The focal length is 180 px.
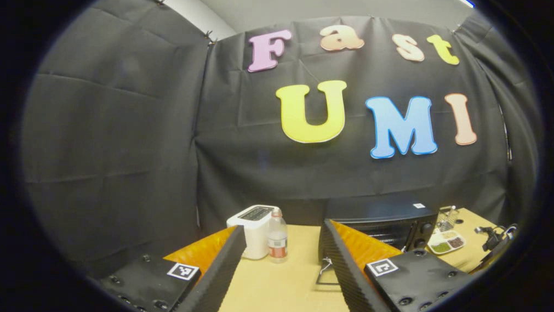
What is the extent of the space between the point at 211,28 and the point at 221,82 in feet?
4.573

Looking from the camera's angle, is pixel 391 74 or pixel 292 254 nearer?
pixel 292 254

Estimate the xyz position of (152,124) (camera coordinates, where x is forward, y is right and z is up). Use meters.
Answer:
(0.679, -0.605, 0.165)

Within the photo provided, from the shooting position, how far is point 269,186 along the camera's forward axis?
845mm

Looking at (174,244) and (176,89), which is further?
(176,89)

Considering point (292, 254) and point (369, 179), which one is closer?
point (292, 254)

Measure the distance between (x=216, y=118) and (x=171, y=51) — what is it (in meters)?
0.593

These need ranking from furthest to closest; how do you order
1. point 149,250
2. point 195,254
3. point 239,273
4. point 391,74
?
point 391,74 → point 149,250 → point 239,273 → point 195,254

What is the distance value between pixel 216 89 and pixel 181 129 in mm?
360

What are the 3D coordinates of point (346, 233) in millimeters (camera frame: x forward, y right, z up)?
(121, 55, -71)

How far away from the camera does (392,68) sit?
2.218 ft

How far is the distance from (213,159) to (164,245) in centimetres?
61.5

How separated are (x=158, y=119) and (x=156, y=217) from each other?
544mm

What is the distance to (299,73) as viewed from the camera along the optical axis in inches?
32.80

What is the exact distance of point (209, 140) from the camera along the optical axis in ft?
3.071

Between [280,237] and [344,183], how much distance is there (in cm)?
41.4

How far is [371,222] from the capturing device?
0.390 m

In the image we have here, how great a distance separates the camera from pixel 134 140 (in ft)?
1.940

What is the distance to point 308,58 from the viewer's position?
821 mm

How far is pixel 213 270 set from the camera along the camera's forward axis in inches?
3.00

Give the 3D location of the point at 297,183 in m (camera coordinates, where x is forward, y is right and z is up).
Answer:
(0.812, 0.095, -0.147)

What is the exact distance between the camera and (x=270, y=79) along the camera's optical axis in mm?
878

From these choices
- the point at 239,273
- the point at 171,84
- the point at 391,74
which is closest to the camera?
the point at 239,273
